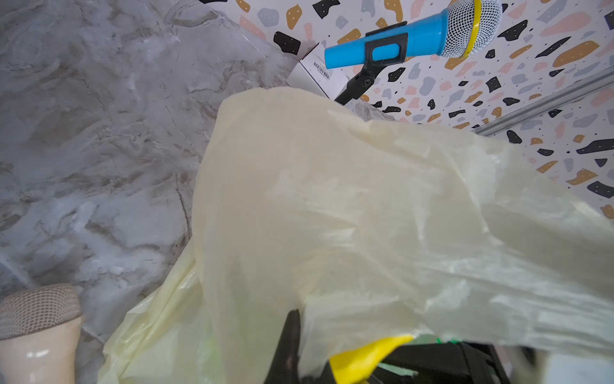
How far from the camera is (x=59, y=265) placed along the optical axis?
8.22 inches

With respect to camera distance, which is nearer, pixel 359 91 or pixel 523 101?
pixel 359 91

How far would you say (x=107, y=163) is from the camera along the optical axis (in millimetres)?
245

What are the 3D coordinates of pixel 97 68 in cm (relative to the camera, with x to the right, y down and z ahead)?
(-24.9, -15.2, 25.9)

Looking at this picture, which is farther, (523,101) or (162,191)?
(523,101)

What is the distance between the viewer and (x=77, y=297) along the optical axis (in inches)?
7.69

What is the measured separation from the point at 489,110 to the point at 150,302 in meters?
0.903

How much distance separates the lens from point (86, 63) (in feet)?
0.837

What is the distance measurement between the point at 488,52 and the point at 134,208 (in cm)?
72.1

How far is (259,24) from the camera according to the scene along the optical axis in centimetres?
41.4

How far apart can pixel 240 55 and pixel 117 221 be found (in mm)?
313

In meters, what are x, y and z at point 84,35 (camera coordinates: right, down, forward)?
(-0.264, -0.190, 0.260)

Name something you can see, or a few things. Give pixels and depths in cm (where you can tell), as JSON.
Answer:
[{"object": "blue toy microphone", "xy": [412, 36], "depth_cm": 23.4}, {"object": "beige cylinder", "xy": [36, 332]}, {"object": "pale-yellow plastic bag", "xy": [332, 199]}]

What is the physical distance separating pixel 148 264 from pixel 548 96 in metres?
0.980

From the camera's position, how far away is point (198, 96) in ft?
1.053

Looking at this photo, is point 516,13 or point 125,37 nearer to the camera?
point 125,37

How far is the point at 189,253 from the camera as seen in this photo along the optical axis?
25.4cm

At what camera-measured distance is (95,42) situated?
26.4 centimetres
